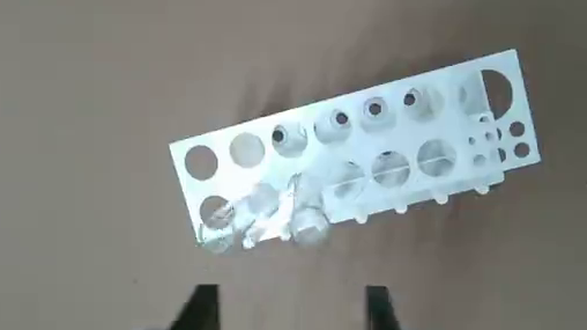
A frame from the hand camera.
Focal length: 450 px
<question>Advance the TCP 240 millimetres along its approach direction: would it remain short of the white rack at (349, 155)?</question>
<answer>no</answer>
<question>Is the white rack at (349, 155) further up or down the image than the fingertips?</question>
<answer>up</answer>
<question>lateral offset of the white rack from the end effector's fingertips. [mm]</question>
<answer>right by 26 millimetres</answer>
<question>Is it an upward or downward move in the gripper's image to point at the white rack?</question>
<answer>up</answer>
